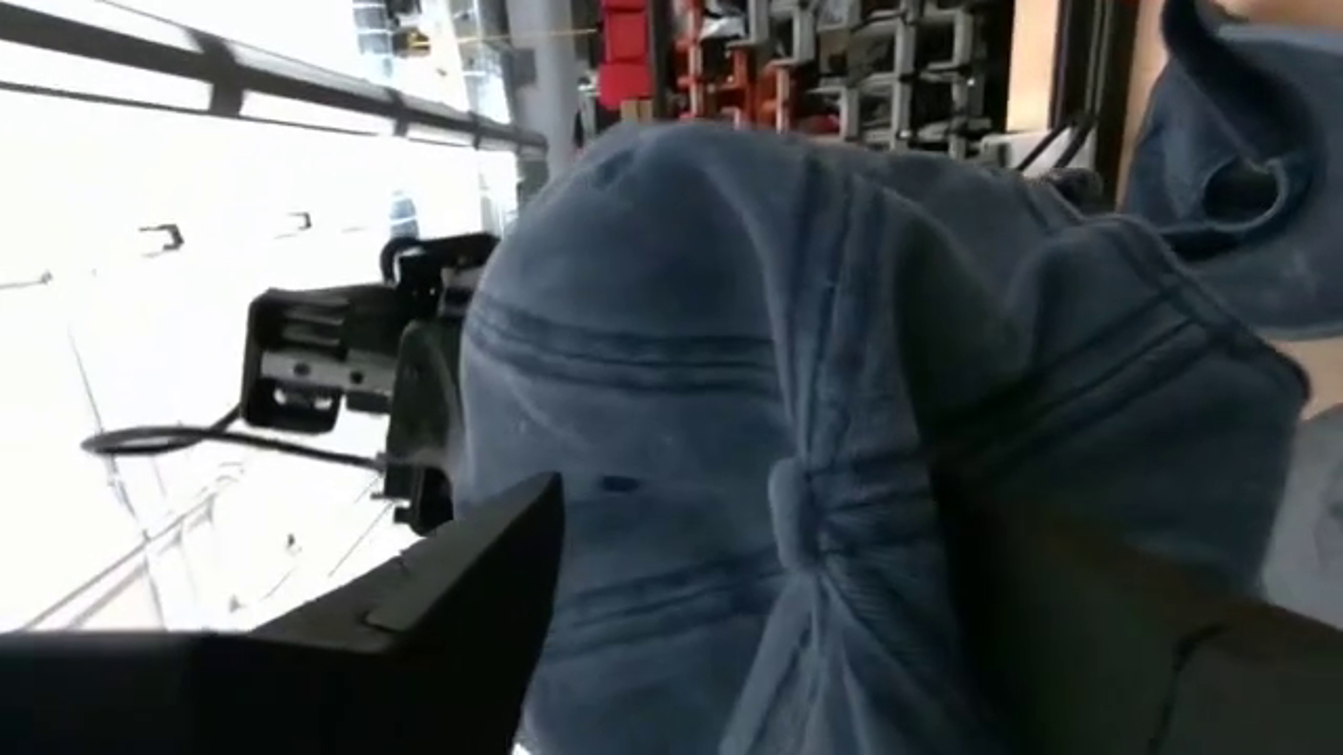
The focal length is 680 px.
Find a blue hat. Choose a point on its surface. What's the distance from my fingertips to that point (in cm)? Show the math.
Where the fingertips would meet: pixel (740, 498), depth ~ 10.9 cm
Blue hat: pixel (804, 334), depth ~ 8.9 cm
Ahead = object depth - fingertip depth = 8.9 - 10.9 = -2.0 cm
Right of the fingertips ~ 0.7 cm
Down from the fingertips ~ -2.5 cm
Total distance = sqrt(ahead**2 + right**2 + down**2) = sqrt((-2.0)**2 + 0.7**2 + (-2.5)**2) = 3.3 cm
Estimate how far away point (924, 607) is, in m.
0.08
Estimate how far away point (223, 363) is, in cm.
293.7
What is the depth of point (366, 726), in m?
0.05
